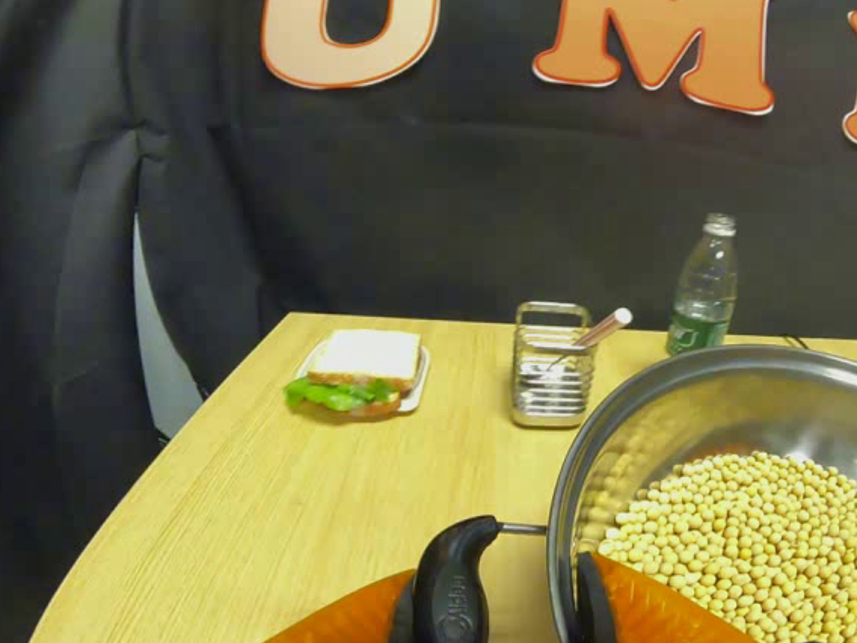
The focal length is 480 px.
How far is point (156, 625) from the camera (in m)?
0.204
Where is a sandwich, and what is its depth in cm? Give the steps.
Location: (358, 379)
Endpoints: (307, 368), (415, 377)
Span in pixels = sqrt((415 - 307)**2 + (377 - 368)**2) = 108 px
Real span ~ 10.9 cm
Depth = focal length * real span / span in pixels = 480 * 10.9 / 108 = 48.4 cm
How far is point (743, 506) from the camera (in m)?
0.213
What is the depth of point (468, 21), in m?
0.538
